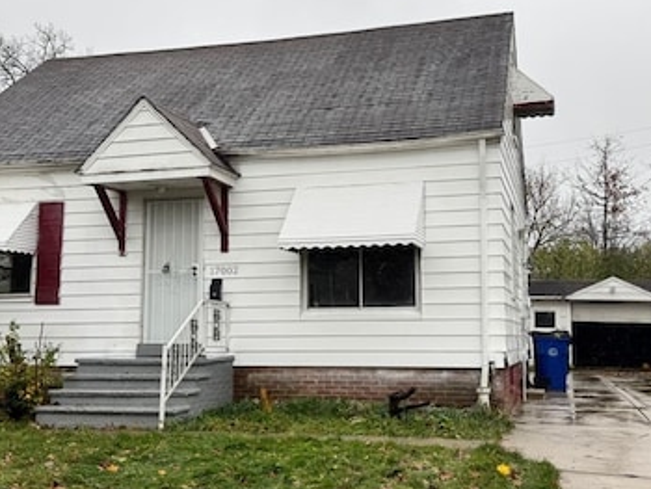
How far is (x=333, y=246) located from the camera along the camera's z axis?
9.91m

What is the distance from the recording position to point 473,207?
10.1 metres

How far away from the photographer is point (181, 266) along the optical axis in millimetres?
11390

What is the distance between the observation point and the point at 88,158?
1092cm

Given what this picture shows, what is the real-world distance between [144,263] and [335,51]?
5550 mm

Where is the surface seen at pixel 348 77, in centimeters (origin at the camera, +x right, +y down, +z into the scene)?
(41, -292, 1269)

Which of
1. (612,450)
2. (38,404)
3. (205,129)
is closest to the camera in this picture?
(612,450)

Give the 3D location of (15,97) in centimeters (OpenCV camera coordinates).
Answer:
(-615, -292, 1457)

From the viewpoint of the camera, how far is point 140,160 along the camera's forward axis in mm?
10598

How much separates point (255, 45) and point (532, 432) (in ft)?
31.2

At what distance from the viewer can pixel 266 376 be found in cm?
1076

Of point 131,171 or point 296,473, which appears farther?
point 131,171

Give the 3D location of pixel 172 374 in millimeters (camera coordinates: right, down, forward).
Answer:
(-2034, 1725, 9732)

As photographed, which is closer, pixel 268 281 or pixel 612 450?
pixel 612 450

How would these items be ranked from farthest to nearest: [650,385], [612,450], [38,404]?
[650,385] > [38,404] > [612,450]

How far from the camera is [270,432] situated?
8761mm

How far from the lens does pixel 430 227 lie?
33.8 ft

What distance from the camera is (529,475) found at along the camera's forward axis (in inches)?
259

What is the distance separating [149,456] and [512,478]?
11.1 feet

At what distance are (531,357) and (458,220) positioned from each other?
247 inches

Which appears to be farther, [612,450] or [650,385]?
[650,385]

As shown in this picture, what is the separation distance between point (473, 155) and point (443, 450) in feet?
14.8

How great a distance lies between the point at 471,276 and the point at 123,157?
529 centimetres
